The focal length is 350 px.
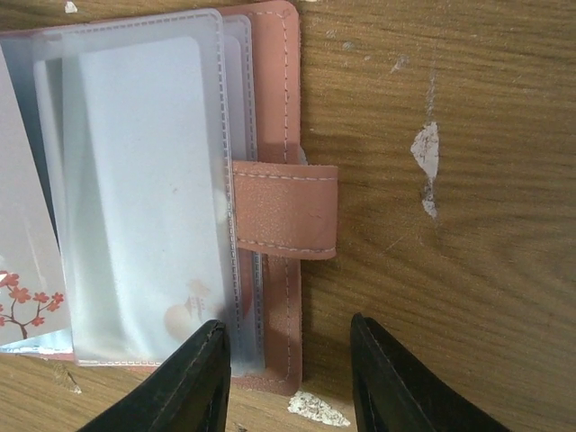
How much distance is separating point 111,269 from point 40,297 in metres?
0.025

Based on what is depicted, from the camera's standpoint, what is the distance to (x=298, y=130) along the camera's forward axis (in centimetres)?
9.0

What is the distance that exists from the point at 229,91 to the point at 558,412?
11.3 cm

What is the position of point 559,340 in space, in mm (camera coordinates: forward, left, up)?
(85, -66, -30)

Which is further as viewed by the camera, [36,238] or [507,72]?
[36,238]

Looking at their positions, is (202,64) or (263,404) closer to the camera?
(202,64)

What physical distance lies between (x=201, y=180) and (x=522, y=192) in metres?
0.076

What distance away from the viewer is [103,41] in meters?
0.087

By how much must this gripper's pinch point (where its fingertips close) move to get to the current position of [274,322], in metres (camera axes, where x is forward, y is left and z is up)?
(0.000, 0.004, 0.004)

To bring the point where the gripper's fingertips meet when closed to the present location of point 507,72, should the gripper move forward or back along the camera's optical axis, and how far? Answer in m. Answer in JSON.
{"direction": "back", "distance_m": 0.017}

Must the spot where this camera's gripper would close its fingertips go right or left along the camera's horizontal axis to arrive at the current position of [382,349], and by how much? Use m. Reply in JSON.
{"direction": "right", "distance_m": 0.019}

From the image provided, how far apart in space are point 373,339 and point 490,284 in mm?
34

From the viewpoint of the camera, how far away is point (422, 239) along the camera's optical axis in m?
0.089

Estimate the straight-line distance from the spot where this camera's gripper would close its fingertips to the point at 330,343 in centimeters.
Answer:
1.2

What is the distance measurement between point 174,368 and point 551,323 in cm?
8.8

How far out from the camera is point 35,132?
3.94 inches

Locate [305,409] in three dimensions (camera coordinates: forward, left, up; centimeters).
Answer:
(10.4, -0.5, -5.7)

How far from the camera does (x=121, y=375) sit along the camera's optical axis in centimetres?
11.9

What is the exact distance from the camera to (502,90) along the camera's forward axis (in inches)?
3.13

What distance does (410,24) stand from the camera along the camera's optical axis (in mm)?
82

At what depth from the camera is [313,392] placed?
0.103 meters

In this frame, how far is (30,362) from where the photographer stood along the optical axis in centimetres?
12.8

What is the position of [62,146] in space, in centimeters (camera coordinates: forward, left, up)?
(9.7, 6.3, 2.0)
